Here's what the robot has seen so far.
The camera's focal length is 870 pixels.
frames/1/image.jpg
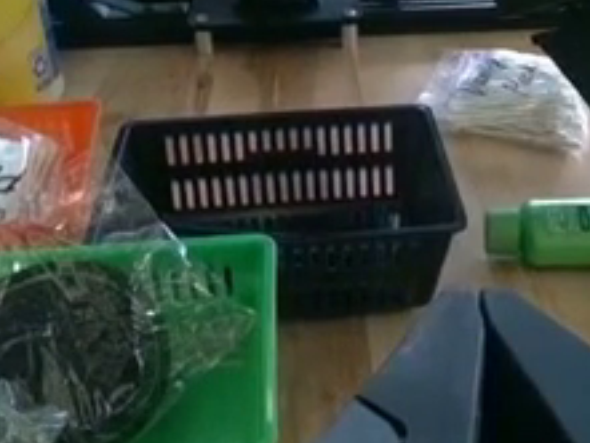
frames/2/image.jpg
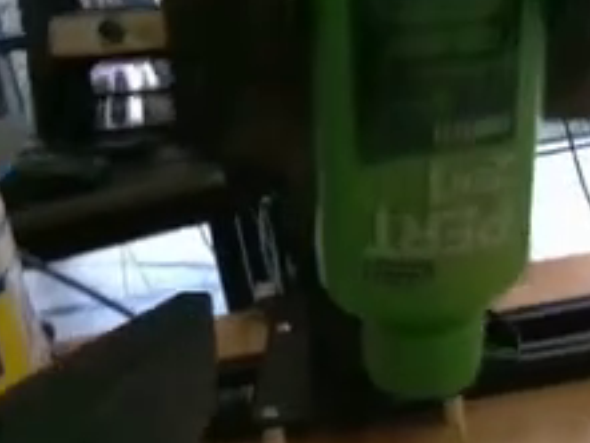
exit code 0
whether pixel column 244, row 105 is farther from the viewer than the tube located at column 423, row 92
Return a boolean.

True

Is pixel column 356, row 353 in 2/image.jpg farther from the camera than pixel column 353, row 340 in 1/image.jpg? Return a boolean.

True

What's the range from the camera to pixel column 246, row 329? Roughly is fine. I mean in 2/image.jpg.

66 cm

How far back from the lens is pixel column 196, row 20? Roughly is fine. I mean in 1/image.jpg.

63 cm

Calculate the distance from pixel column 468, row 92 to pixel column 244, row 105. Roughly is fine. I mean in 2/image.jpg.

7 cm

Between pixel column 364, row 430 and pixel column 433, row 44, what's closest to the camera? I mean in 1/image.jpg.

Pixel column 364, row 430

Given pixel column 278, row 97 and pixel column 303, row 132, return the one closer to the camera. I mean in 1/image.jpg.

Pixel column 303, row 132

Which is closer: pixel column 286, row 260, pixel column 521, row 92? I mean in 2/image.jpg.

Pixel column 521, row 92

